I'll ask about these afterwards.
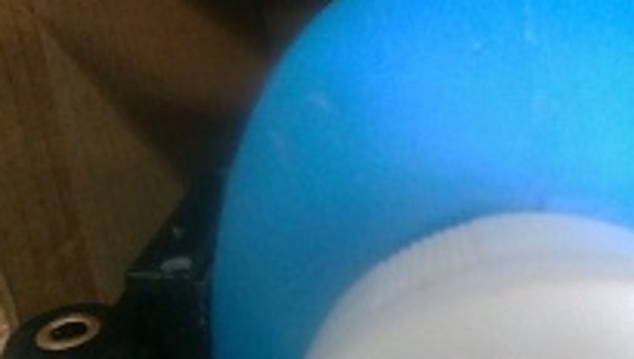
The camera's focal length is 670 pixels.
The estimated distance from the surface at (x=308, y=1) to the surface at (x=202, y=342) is 142 mm.
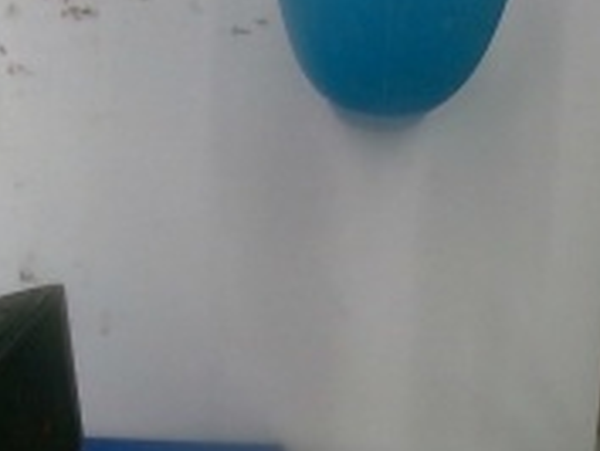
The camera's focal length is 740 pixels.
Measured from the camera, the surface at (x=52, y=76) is 324 mm away.
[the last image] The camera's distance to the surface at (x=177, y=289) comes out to 329 mm.
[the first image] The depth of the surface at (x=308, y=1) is 205 mm.
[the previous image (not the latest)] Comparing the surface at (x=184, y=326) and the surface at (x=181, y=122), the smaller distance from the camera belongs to the surface at (x=184, y=326).
